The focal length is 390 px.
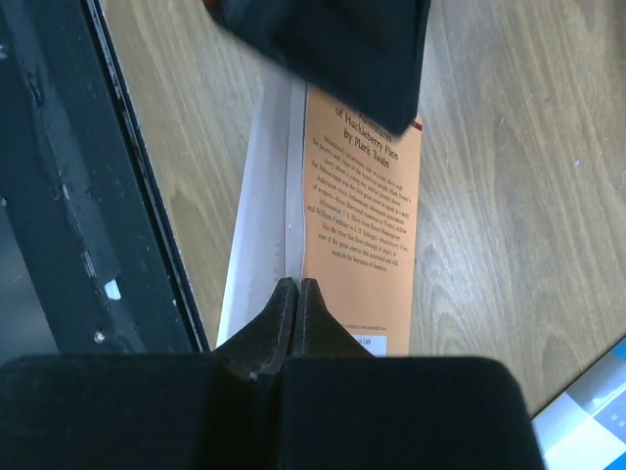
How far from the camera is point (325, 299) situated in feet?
0.526

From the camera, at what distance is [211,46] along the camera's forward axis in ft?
0.900

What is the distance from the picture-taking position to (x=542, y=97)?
0.248 metres

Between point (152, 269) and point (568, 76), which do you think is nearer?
point (568, 76)

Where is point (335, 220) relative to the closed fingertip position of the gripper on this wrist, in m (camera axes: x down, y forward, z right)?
(-0.027, 0.016, 0.014)

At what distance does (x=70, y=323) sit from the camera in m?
0.328

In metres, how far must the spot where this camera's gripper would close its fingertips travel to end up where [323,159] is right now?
0.055

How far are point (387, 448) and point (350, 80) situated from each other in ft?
0.371

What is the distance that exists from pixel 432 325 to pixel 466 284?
39 millimetres

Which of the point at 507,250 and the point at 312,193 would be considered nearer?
the point at 312,193

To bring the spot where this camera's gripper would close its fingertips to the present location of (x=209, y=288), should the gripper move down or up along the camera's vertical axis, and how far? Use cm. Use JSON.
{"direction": "down", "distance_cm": 2.1}

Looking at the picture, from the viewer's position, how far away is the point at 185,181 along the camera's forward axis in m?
0.294

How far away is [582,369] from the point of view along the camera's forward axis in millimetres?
272

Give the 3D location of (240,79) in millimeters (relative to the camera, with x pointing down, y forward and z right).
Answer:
(-113, 275, -54)

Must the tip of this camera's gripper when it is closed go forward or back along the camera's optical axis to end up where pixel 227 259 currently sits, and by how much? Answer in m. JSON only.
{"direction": "forward", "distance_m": 0.150}

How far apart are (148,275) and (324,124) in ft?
0.721

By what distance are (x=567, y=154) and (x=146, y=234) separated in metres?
0.312

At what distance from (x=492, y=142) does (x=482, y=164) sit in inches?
0.60

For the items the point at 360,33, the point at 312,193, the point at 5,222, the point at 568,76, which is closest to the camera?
the point at 360,33

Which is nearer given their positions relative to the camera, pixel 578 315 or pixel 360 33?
pixel 360 33

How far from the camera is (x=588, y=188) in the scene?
25.3 cm

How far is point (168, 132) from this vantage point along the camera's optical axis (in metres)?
0.290

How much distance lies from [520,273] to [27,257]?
0.394m

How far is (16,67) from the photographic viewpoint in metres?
0.298

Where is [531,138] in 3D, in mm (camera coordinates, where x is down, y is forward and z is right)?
(-65, 253, 143)

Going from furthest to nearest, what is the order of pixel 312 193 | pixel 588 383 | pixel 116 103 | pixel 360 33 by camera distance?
pixel 116 103, pixel 588 383, pixel 312 193, pixel 360 33

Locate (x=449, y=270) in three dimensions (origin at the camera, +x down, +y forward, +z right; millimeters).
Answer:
(24, 275, 96)
